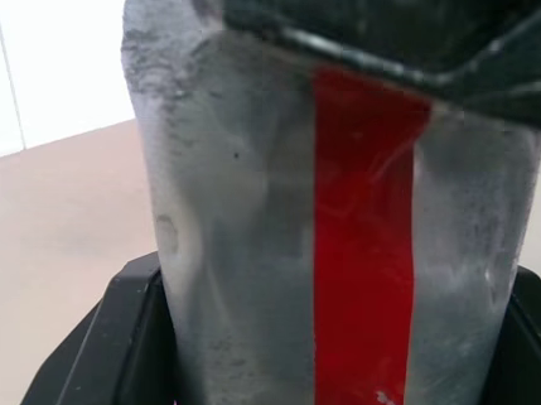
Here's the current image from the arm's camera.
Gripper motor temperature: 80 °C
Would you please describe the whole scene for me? A scuffed, greyish object with a vertical red stripe fills most of the close-up view. Dark, shiny material covers the top right, and black parts show at the lower left and right edges. Behind it are a plain beige surface and a bright white area at the upper left.
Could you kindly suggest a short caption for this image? Close-up of a grey object with a red stripe
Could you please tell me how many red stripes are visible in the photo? One red stripe.
is pixel (526, 342) closer than 0.1 m to the camera
Return a boolean. true
what is distance of the spot located at (338, 284) to the camera
Round it. Reply in plain English. The spot located at (338, 284) sits about 0.06 m away.
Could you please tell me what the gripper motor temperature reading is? The gripper motor temperature reading is 80 °C.
how far between pixel (532, 366) and the spot located at (338, 284)
Round it. Reply in plain English. About 0.03 m.
